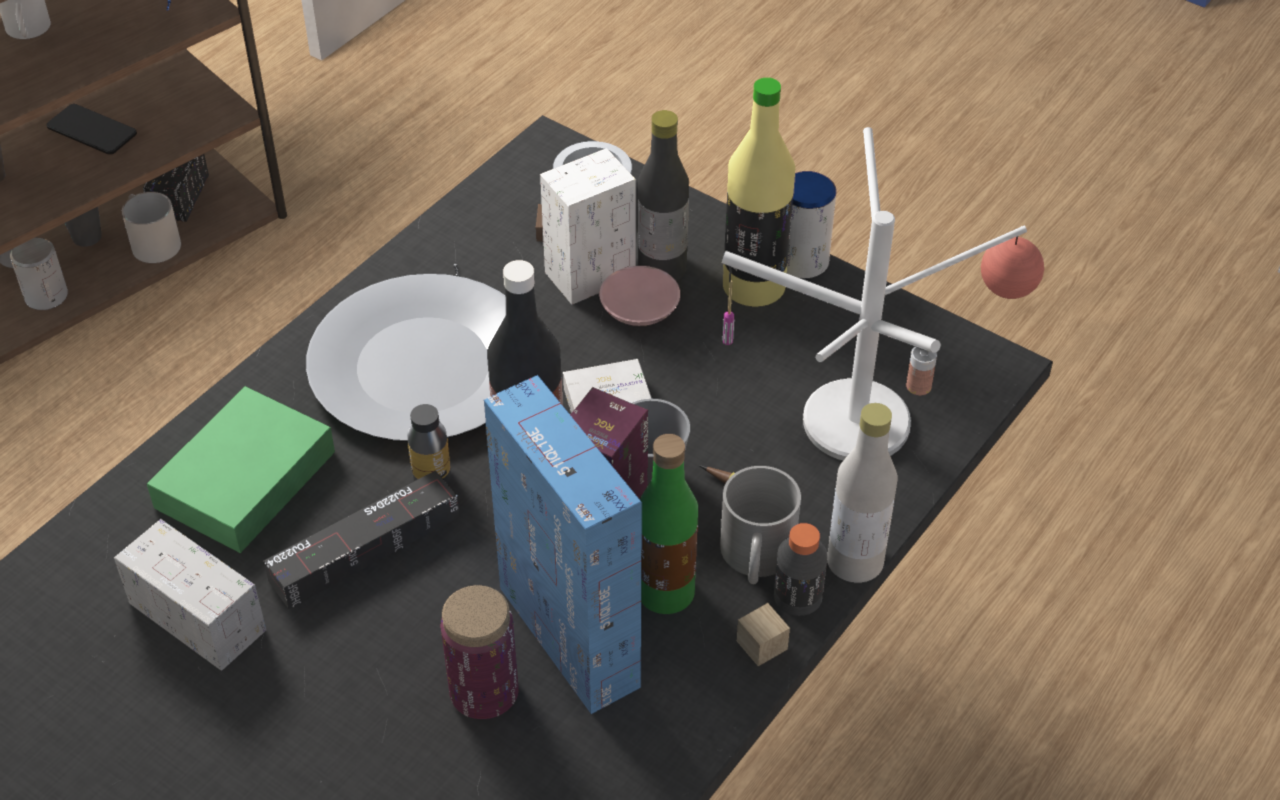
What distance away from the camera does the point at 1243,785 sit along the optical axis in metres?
2.616

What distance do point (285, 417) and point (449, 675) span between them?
1.329 ft

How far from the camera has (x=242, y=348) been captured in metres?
3.189

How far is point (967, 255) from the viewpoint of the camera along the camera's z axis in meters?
1.937

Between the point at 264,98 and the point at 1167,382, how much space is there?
1.625 m

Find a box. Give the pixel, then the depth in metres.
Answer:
(588,223), 2.139 metres

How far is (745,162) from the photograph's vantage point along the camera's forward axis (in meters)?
2.076

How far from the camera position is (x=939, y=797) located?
2.602m

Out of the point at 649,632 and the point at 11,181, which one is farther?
the point at 11,181

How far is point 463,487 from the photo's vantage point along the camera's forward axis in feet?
6.651

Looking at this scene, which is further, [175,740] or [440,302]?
[440,302]

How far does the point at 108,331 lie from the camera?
126.59 inches

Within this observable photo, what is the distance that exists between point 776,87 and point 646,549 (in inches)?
21.21

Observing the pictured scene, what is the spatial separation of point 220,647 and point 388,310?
51.5 centimetres

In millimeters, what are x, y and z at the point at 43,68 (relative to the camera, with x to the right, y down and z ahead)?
(-961, -534, 2980)

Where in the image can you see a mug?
(757, 505)

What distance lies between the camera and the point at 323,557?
6.283 feet

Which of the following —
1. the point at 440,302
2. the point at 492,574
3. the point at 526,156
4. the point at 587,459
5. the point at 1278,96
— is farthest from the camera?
the point at 1278,96

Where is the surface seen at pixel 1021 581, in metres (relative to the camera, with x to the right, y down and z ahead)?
(0.589, 0.280, 2.857)
